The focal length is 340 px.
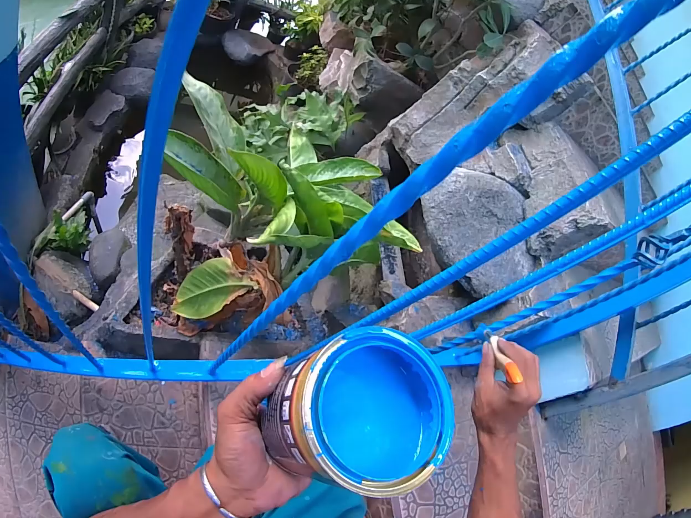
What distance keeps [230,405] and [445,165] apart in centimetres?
22.3

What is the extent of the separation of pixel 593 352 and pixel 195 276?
2.850 feet

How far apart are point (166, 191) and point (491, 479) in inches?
55.08

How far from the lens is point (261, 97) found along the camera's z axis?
2.711m

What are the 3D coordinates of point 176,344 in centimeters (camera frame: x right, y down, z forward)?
(-38.4, 18.8, 68.1)

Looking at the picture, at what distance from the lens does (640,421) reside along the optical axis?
100.2 centimetres

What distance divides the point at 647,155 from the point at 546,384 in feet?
2.140

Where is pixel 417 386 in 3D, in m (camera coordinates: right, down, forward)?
(0.054, 0.099, 0.246)

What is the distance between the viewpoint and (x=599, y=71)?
837 millimetres

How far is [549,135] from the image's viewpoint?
668mm

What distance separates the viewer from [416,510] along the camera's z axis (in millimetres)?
542

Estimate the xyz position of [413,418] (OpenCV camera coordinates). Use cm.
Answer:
(4.9, 12.0, 23.2)

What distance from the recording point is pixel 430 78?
1.198m

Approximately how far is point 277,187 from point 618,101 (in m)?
0.792

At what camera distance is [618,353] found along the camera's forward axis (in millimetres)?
510

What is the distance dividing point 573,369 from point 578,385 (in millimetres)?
38

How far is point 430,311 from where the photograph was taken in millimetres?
684

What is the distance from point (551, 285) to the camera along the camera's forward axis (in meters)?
0.621
